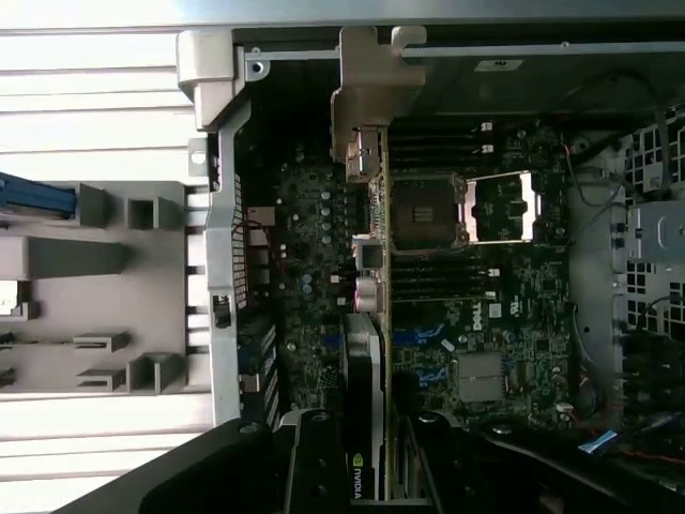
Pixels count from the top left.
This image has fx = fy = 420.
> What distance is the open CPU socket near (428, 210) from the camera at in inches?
about 15.9 in
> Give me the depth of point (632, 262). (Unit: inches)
about 16.2 in
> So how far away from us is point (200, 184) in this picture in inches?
about 16.4 in
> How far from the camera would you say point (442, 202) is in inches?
about 15.9 in
